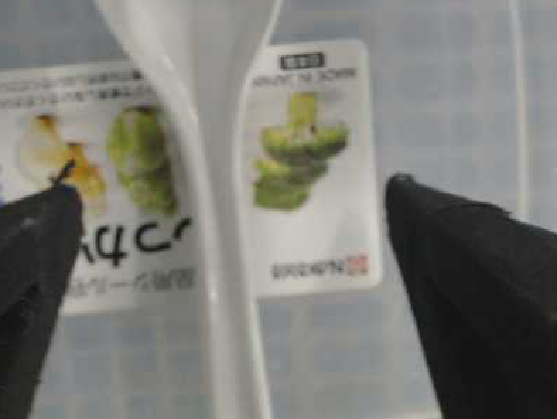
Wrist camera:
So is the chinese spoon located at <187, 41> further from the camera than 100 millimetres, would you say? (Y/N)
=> Y
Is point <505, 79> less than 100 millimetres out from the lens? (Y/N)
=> N
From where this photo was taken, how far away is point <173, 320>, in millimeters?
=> approx. 193 millimetres
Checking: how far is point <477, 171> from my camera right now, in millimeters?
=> approx. 190 millimetres
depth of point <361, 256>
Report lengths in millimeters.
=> approx. 192 millimetres
